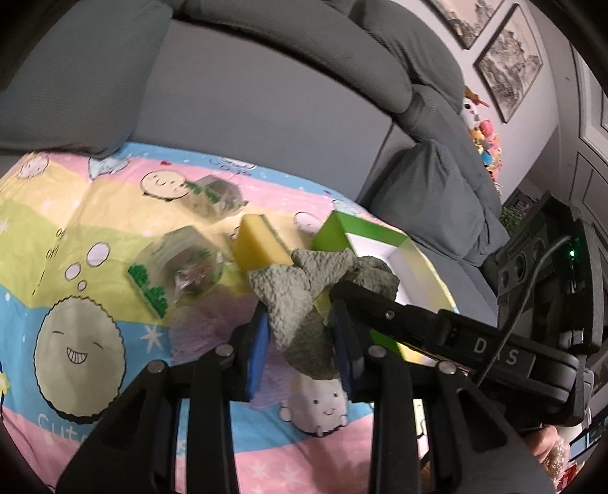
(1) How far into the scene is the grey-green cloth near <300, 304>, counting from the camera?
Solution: Around 114 mm
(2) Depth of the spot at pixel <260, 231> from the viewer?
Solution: Around 251 mm
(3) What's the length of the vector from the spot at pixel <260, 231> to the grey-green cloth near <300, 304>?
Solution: Around 152 mm
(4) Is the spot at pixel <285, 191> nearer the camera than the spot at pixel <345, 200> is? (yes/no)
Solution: Yes
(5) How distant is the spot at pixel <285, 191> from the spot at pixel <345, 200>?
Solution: Around 203 mm
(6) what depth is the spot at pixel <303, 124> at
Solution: Around 558 mm
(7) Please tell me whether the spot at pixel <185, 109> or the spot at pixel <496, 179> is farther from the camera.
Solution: The spot at pixel <496, 179>
